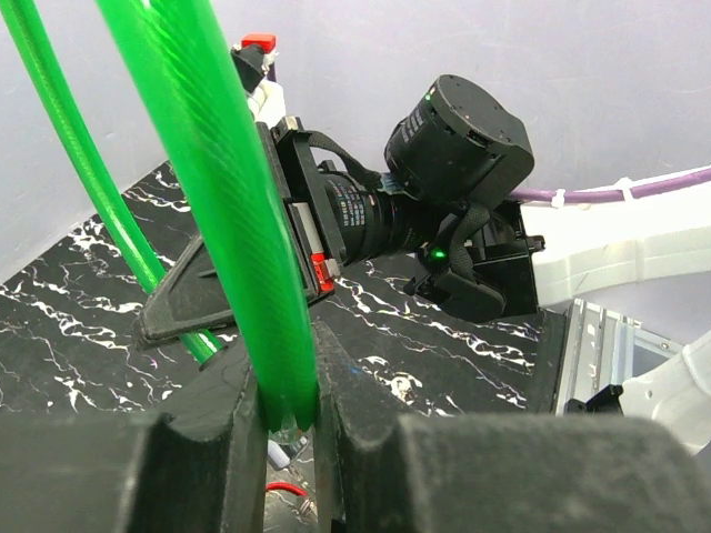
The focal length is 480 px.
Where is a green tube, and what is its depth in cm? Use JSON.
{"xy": [163, 30], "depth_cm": 5.6}
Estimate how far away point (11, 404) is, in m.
0.554
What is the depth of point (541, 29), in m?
0.543
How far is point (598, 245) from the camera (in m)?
0.287
